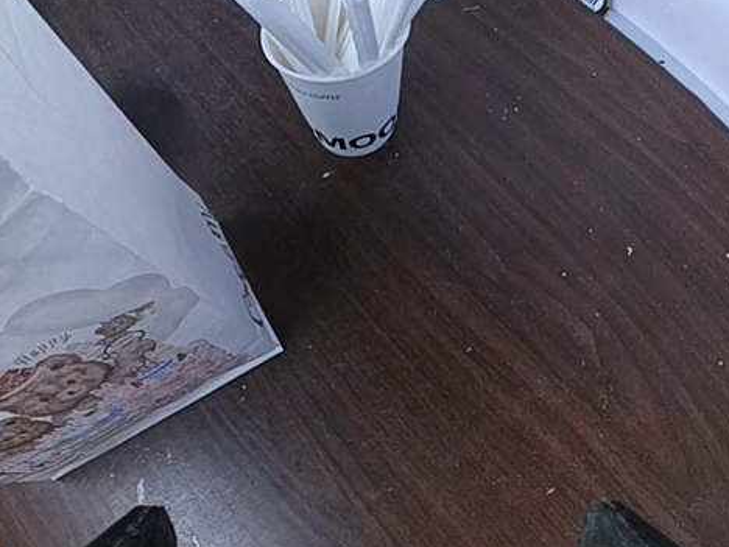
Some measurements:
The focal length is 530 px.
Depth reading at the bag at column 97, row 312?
17.5 cm
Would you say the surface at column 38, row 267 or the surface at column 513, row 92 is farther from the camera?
the surface at column 513, row 92
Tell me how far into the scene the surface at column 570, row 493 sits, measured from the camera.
29.9 cm
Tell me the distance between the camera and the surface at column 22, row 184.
10.7 cm
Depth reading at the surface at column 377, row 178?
37.5 cm
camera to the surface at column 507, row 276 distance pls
34.5 cm
